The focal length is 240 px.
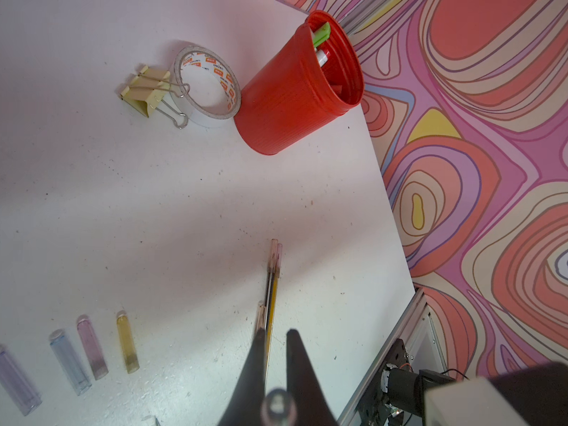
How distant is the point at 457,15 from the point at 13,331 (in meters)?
0.83

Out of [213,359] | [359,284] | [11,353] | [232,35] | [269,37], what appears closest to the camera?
[11,353]

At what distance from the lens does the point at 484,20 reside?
1.626 feet

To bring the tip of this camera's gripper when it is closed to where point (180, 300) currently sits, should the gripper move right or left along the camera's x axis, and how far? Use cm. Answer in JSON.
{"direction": "left", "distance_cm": 11.0}

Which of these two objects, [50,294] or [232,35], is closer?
[50,294]

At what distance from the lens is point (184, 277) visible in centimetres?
26.5

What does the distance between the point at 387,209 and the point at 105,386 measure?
63.3 cm

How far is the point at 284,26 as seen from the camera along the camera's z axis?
477mm

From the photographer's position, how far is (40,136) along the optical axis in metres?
0.20

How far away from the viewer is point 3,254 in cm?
17.7

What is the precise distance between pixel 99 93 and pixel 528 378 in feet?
1.18

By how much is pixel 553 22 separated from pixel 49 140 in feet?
2.55

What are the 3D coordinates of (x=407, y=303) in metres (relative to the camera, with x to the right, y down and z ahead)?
(0.315, 0.217, 0.627)

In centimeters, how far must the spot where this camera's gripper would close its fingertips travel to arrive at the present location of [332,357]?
36.6

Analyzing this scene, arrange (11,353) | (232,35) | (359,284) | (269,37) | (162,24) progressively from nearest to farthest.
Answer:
(11,353), (162,24), (232,35), (269,37), (359,284)

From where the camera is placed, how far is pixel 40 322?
18.5 centimetres

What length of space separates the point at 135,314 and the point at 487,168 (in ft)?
2.31

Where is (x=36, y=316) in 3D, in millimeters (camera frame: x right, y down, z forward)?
(-197, 77, 183)

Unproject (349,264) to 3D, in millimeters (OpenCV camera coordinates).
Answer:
(131, 96, 483)

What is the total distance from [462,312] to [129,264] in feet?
2.56

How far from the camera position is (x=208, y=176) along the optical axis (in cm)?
30.5

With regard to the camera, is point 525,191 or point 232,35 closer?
point 232,35

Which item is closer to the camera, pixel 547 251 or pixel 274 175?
pixel 274 175

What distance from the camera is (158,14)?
11.65 inches

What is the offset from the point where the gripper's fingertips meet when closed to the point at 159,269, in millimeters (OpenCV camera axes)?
(-129, 7, 153)

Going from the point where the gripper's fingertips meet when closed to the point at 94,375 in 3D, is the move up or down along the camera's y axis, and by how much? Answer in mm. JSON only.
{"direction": "down", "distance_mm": 82}

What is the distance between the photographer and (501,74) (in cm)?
49.8
